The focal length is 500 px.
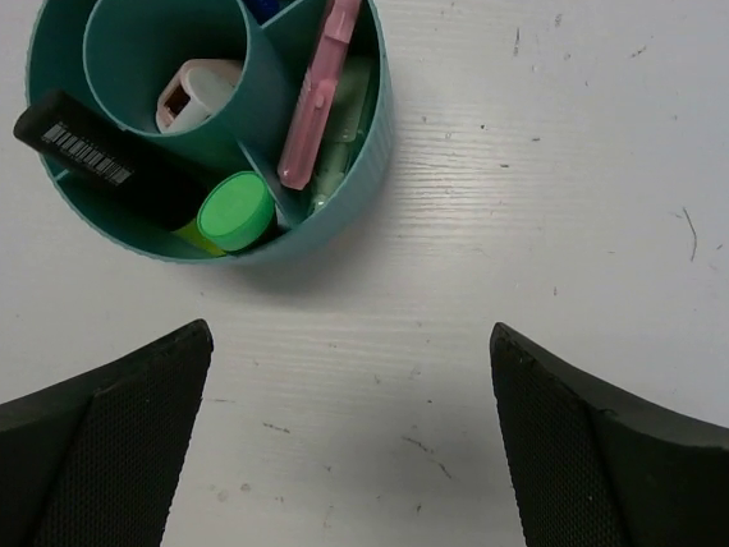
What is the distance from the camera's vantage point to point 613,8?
0.269 meters

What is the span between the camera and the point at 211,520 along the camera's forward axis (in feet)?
0.961

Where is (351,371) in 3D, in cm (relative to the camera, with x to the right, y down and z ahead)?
(-0.8, 5.5, 28.4)

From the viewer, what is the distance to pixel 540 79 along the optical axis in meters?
0.273

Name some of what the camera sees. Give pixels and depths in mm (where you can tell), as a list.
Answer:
- black highlighter (133, 178): 202 mm
- white barcode label (82, 154): 185 mm
- teal organiser (320, 234)

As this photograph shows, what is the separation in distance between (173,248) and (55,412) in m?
0.140

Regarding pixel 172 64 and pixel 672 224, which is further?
pixel 672 224

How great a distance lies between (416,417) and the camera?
27.9 cm

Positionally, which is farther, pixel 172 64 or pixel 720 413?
pixel 720 413

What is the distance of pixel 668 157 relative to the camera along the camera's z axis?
26.5 cm

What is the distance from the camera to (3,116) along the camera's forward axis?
31.2 centimetres

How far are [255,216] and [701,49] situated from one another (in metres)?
0.260

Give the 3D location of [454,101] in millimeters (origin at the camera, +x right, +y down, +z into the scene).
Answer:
(50, -96, 279)

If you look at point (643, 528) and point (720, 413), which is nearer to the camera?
point (643, 528)

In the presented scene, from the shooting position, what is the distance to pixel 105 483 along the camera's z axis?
0.092 meters

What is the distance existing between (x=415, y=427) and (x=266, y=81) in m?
0.194

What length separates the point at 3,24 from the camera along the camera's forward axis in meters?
0.313

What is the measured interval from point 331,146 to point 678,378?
218 millimetres
